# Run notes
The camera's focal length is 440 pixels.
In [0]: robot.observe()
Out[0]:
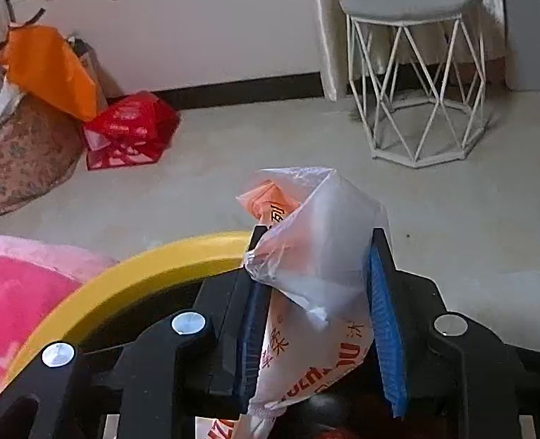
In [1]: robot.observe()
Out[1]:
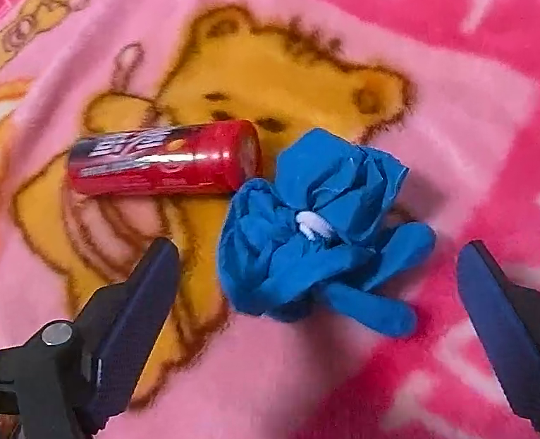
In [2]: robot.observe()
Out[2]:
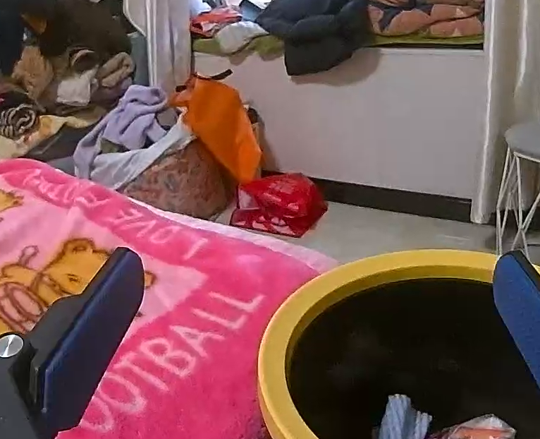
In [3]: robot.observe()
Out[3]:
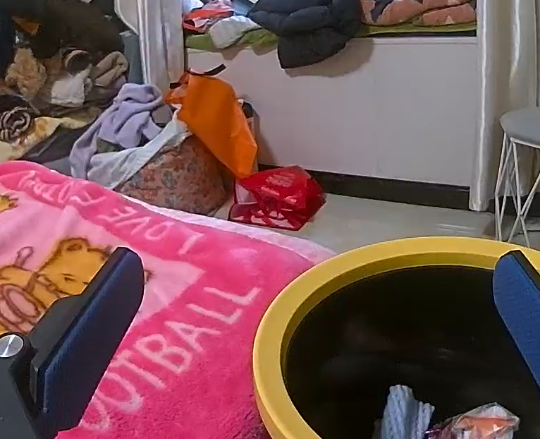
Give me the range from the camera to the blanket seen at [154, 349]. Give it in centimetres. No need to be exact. 33 centimeters, roughly.
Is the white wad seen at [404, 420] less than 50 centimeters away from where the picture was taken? Yes.
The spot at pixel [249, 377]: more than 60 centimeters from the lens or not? No.
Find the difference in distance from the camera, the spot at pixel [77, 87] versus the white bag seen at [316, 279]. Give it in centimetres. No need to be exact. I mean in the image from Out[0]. 133 centimeters, approximately.
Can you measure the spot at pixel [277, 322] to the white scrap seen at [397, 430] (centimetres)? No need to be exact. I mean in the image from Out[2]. Estimated: 19 centimeters.
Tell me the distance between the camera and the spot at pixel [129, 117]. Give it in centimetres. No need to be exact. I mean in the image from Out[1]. Around 24 centimeters.
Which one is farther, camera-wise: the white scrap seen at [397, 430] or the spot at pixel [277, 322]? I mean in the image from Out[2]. The white scrap seen at [397, 430] is further.
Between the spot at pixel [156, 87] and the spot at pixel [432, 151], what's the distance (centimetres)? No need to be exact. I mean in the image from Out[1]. approx 17 centimeters
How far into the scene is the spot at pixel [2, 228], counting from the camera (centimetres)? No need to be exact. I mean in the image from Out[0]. Somewhere near 136 centimeters.
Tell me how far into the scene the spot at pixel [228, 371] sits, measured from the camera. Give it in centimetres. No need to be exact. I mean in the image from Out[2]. Estimated at 32 centimeters.
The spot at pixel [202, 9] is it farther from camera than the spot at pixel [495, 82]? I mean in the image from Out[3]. Yes.
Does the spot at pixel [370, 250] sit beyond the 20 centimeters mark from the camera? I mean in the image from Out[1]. No.
